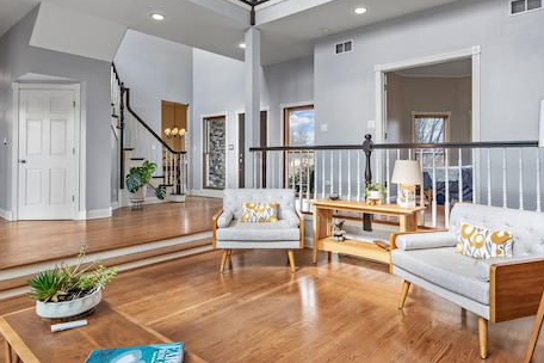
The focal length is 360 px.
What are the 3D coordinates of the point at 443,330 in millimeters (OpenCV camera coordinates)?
(1155, 996, 2473)

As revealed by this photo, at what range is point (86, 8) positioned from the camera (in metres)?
4.68

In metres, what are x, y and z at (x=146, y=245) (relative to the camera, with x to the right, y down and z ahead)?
(-1.41, 0.71, 4.17)

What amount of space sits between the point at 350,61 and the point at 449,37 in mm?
1449

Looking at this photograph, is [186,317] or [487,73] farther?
[487,73]

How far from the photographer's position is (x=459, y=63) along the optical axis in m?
7.42

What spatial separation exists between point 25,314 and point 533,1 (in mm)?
5324

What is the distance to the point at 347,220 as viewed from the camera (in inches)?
178

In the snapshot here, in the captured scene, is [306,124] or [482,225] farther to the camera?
[306,124]

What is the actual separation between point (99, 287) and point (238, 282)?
5.63 ft

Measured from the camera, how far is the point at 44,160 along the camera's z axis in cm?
555

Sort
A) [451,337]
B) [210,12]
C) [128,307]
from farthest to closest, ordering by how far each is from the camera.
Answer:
[210,12], [128,307], [451,337]

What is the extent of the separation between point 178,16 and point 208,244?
3038mm

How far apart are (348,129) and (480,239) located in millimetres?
3243

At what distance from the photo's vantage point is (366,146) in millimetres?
4253

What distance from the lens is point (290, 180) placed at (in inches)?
294

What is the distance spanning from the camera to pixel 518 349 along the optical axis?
7.28 ft

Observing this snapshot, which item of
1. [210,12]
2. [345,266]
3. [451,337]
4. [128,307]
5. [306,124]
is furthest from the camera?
[306,124]

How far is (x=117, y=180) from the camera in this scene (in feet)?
23.0

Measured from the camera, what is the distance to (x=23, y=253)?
3.59 meters

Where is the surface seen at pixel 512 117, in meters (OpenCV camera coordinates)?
(2.79, -0.75, 4.13)

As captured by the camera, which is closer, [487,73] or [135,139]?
[487,73]

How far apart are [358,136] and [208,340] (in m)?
3.95
